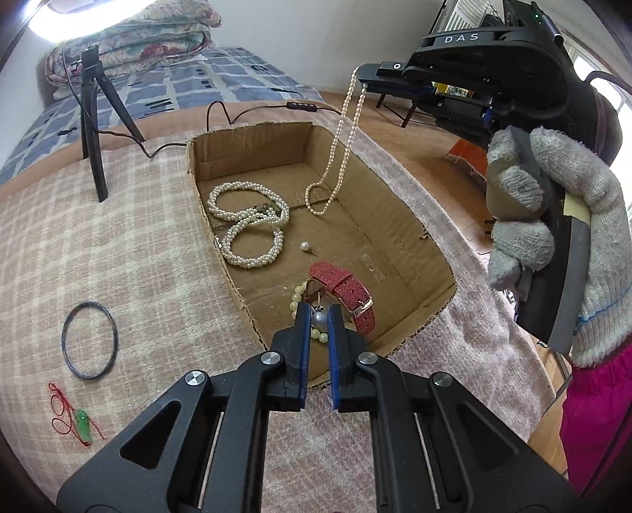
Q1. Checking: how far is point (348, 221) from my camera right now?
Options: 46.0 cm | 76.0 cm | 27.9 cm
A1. 27.9 cm

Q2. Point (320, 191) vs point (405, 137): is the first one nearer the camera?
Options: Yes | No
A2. Yes

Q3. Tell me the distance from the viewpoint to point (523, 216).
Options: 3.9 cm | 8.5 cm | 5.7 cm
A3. 8.5 cm

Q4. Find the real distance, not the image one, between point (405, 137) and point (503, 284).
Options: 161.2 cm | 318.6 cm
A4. 161.2 cm

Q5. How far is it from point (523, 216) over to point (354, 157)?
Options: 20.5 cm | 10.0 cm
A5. 20.5 cm

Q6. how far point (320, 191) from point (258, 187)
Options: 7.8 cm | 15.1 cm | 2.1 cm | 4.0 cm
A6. 7.8 cm

